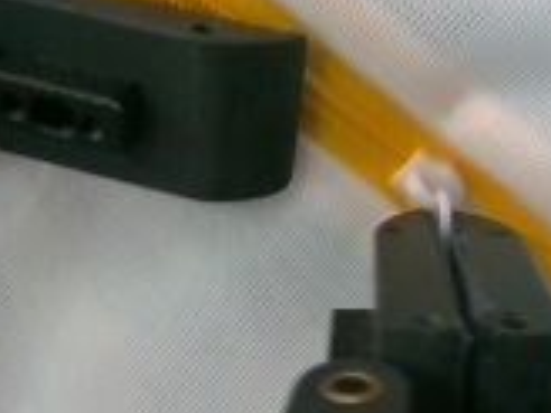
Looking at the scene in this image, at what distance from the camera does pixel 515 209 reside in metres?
0.099

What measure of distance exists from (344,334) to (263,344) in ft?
0.157

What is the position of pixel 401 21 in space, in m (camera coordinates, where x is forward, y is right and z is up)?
(0.093, 0.016, 0.024)

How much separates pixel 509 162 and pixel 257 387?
0.067 m

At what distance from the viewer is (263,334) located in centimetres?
13.3

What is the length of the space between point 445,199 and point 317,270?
0.029 metres

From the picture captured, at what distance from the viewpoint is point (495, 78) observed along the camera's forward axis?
3.68 inches

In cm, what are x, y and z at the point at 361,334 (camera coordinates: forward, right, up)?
(8.8, 1.1, -1.6)

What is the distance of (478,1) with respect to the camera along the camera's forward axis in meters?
0.091

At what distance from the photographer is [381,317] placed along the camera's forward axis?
7.6 cm

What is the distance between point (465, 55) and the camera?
9.3cm

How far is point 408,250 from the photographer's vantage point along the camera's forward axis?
8.9cm

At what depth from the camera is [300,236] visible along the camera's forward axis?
11.9 centimetres

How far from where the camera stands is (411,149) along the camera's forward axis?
0.329 feet

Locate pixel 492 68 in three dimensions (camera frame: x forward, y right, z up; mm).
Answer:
(93, 28, 18)

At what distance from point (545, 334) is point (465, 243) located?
0.021 metres
